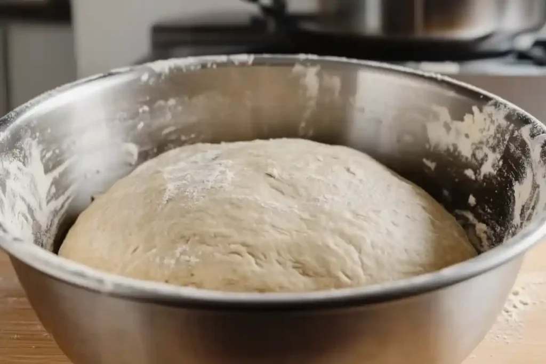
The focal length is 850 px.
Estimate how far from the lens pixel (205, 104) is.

54.1cm.

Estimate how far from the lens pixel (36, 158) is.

46.4cm.

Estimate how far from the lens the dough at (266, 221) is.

43.3cm.

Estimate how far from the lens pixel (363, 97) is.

53.2cm.

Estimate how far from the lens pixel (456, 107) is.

49.6cm.

